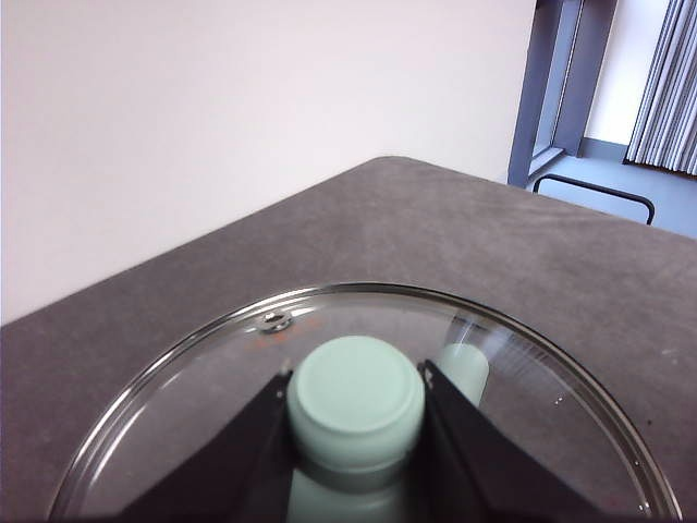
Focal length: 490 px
Q1. For this photo, is the grey table located at (x=459, y=240) or the lid located at (x=162, y=402) closer to the camera? Return JSON.
A1. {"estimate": "lid"}

Q2. How far does the camera sit from pixel (x=327, y=406) (centimetres)? Return JSON.
A2. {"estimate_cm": 10.1}

Q3. How far into the scene is pixel (x=248, y=360), counting from the camera (centimetres)? Return JSON.
A3. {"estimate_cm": 17.2}

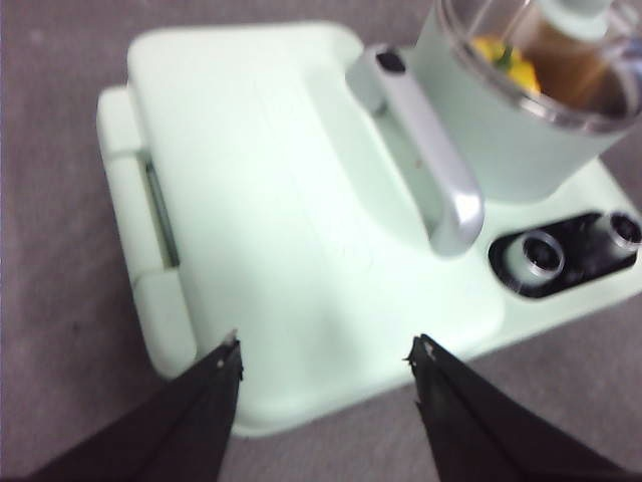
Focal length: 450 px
Q4. For this photo, is pixel (x=558, y=410) or the griddle cover located at (x=272, y=201) closer to the camera? Return JSON.
A4. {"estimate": "griddle cover located at (x=272, y=201)"}

Q5. How far does the camera sit from pixel (x=453, y=83) (centimetres)? Return JSON.
A5. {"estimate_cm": 28.7}

Q6. How far into the scene is pixel (x=47, y=85), counting from the camera (centimetres)? Return JSON.
A6. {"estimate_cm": 35.5}

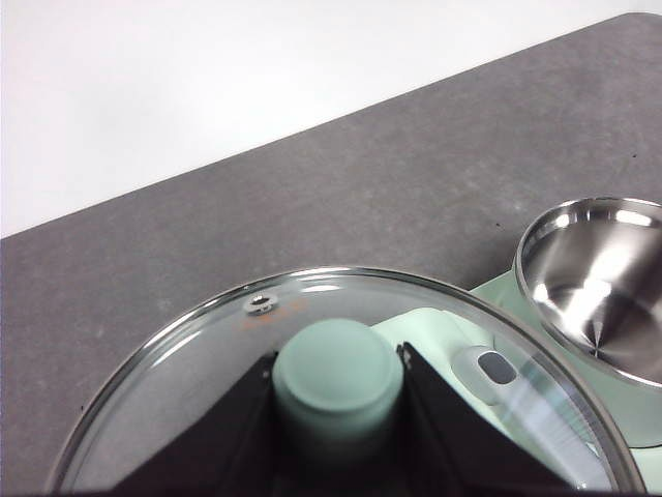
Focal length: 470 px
Q7. For this photo, is pixel (x=419, y=293) or pixel (x=11, y=249) closer to the camera? Return JSON.
A7. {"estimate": "pixel (x=419, y=293)"}

Q8. How far does the camera sit from pixel (x=512, y=250) (centimetres)? Return JSON.
A8. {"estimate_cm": 51.0}

Q9. How far into the scene is pixel (x=443, y=243), counting from the camera (centimetres)? Return JSON.
A9. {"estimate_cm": 52.0}

